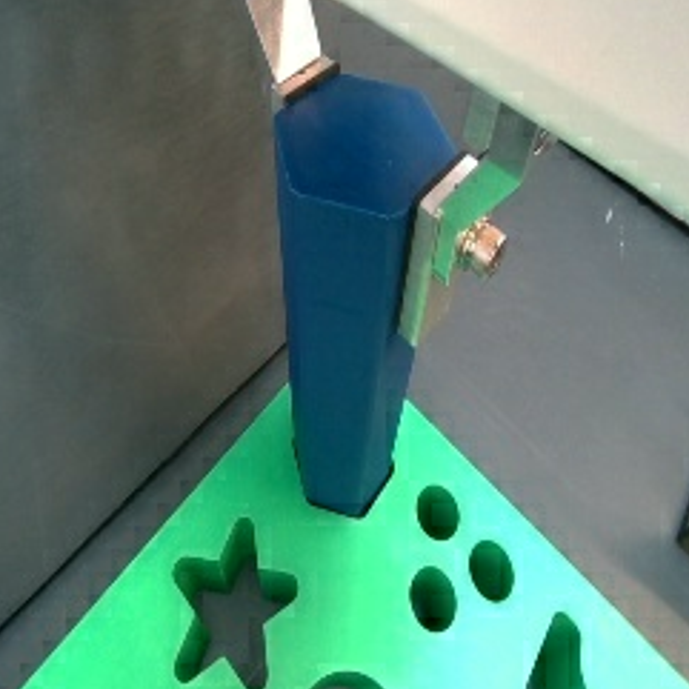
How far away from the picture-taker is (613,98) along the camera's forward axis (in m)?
0.07

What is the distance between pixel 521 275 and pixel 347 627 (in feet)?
0.90

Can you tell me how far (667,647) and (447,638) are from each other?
0.500ft

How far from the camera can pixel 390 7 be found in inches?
3.30

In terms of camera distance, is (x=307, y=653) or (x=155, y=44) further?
(x=155, y=44)

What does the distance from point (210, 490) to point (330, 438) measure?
81 mm

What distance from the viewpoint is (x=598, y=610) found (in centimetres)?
21.7

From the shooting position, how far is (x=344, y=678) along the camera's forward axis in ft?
0.67

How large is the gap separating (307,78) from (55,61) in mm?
165

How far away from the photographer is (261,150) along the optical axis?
11.56 inches

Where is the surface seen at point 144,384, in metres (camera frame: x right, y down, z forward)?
(-0.120, 0.018, 0.263)

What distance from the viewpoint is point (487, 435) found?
12.25 inches

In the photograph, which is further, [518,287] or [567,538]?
[518,287]

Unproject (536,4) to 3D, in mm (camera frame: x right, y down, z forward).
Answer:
(30, -40, 71)

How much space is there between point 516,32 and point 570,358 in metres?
0.32

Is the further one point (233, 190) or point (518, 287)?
point (518, 287)

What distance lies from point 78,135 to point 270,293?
0.13m

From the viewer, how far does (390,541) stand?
22.2cm

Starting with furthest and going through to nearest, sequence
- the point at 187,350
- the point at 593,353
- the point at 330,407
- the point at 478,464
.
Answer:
1. the point at 593,353
2. the point at 478,464
3. the point at 187,350
4. the point at 330,407

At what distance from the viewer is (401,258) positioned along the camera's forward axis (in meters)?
0.13

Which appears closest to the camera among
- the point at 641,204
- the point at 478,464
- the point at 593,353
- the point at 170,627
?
the point at 170,627

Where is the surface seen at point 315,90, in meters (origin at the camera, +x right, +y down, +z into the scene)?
(-0.009, -0.058, 0.137)

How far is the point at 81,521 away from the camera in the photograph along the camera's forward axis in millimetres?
247
